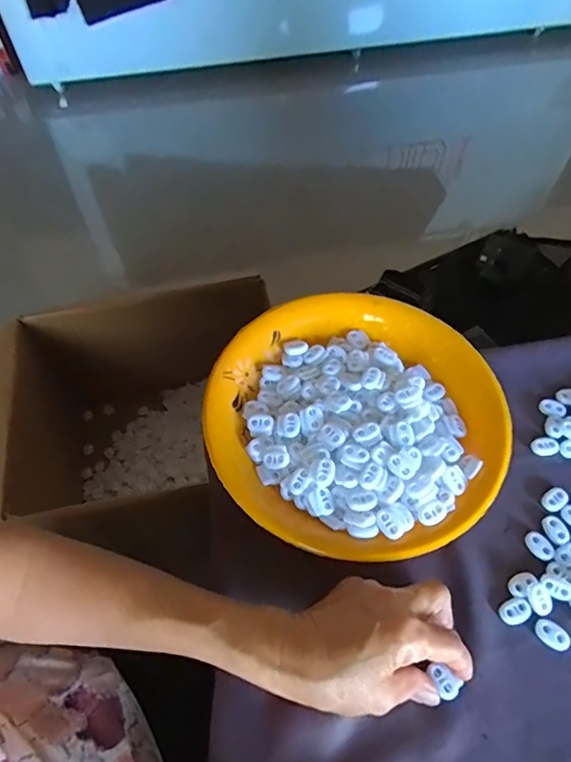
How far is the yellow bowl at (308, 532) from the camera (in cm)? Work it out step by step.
Endpoints: (201, 426), (513, 428)
Real span ≈ 26.2 cm
Span in pixels = sqrt((513 - 201)^2 + (428 - 426)^2) = 312 px
Focal length ≈ 500 px
Distance from the camera = focal length * real span / span in pixels = 500 * 26.2 / 312 = 42.0 cm
